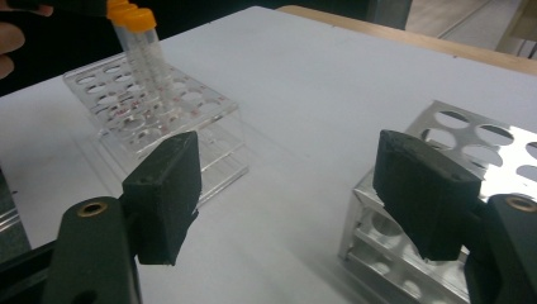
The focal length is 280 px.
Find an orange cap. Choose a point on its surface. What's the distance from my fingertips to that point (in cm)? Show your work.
Where the fingertips would meet: at (289, 173), depth ≈ 11.2 cm
Orange cap: at (141, 22), depth ≈ 19.9 cm
Forward = object depth - fingertip depth = 19.9 - 11.2 = 8.7 cm
Right of the fingertips ≈ -10.1 cm
Down from the fingertips ≈ -10.3 cm
Distance = √(forward² + right² + down²) = √(8.7² + (-10.1)² + (-10.3)²) = 16.8 cm
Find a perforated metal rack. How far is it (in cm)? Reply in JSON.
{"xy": [489, 146], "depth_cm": 14.8}
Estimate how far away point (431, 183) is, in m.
0.074
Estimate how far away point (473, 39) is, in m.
1.977
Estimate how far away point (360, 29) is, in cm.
50.1
